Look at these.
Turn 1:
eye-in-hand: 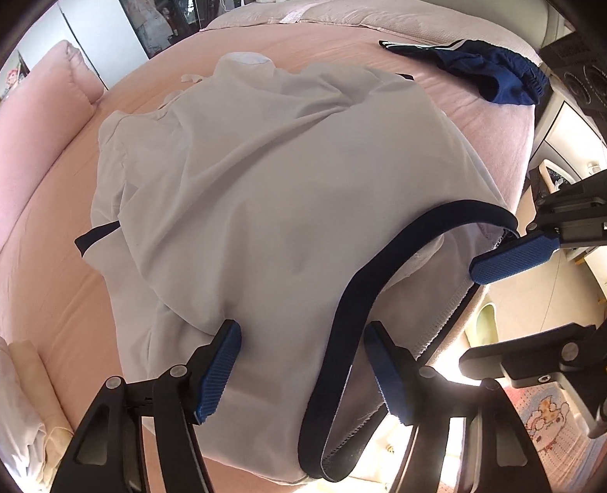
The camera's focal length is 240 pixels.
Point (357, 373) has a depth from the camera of 9.7 cm.
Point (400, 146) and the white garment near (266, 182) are 7.4 cm apart.
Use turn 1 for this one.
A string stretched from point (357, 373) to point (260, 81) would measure 26.1 cm.
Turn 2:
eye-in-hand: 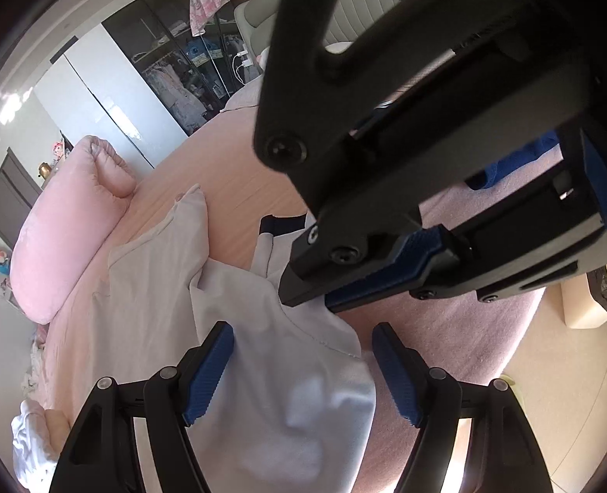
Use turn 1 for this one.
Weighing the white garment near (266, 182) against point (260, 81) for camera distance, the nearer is the white garment near (266, 182).
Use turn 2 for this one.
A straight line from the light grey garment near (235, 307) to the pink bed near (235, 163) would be 32.8 cm long.
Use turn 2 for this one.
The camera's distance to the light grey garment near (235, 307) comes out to 14.0 cm.
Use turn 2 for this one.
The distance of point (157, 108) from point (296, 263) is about 212.9 cm.
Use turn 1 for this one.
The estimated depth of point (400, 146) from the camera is 11.1 cm.
